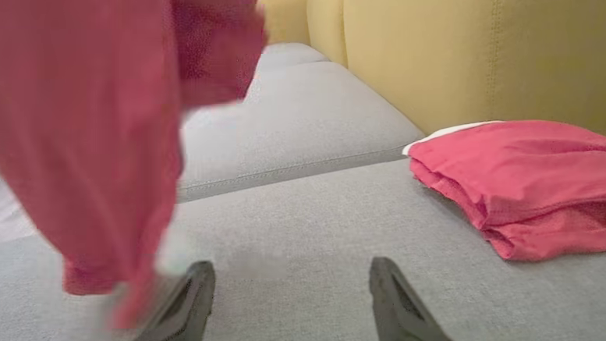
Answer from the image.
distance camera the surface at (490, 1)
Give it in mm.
around 557 mm
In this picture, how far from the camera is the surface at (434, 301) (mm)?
around 221 mm
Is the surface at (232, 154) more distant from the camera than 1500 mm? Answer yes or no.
no
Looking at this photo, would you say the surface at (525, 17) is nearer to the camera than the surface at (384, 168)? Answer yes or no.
no
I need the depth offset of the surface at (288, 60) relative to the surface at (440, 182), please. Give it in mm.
around 1496 mm
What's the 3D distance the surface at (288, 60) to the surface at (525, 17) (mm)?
around 1353 mm
